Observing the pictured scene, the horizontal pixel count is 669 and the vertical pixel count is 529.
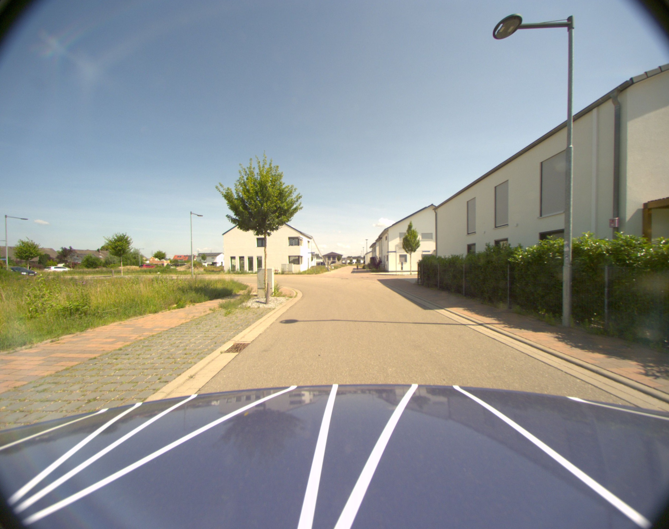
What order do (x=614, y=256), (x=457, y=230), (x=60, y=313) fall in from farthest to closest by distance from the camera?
(x=457, y=230) > (x=60, y=313) > (x=614, y=256)

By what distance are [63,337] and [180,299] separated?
333cm

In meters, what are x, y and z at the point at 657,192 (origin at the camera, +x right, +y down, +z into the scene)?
(8.32, -1.94, 6.07)

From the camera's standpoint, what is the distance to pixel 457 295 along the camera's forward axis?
10.3 meters

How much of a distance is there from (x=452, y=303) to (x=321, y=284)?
12467mm

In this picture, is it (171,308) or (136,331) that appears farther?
(171,308)

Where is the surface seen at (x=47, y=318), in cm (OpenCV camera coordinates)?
(-747, 133, 609)

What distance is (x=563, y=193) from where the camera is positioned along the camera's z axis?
26.3ft

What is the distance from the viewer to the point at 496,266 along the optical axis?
24.8ft

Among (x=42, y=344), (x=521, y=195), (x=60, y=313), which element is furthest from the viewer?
(x=521, y=195)

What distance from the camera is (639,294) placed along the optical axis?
162 inches

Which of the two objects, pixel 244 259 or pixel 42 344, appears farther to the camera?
pixel 244 259

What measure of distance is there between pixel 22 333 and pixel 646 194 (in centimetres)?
1506

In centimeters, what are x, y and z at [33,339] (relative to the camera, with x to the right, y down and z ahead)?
(-635, 151, 493)

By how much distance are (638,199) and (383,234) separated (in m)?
31.0

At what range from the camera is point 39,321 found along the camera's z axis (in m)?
5.96

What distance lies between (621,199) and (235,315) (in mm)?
11557

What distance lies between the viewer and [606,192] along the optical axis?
6.65 m

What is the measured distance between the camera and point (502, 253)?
7782 mm

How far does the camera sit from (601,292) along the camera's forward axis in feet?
15.2

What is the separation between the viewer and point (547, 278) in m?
5.82

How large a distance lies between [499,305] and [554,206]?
431 centimetres

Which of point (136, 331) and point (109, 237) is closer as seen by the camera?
point (136, 331)
